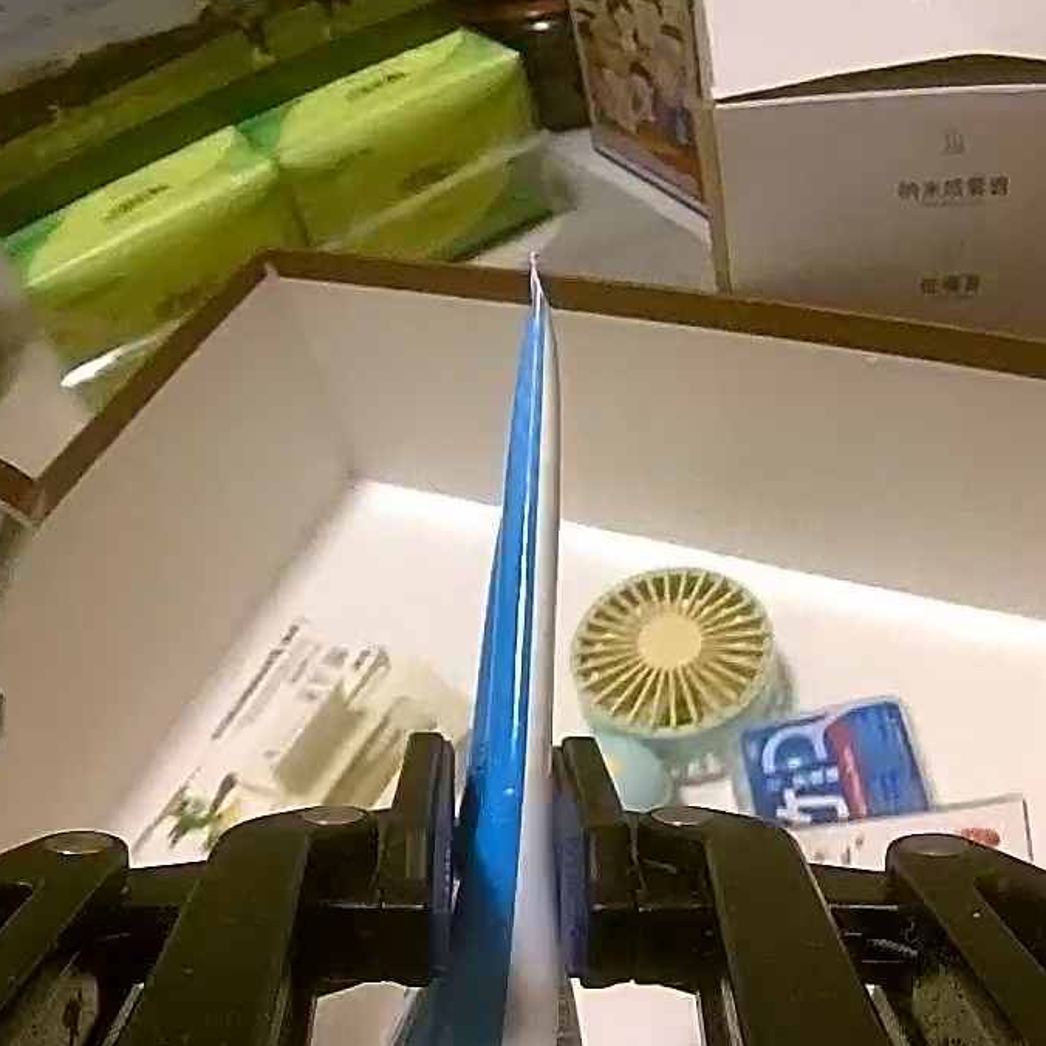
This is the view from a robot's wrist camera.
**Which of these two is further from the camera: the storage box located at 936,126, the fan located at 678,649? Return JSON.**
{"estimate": "fan"}

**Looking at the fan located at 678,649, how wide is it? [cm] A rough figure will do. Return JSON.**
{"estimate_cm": 6}

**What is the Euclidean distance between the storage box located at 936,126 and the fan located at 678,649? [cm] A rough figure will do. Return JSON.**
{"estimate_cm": 17}

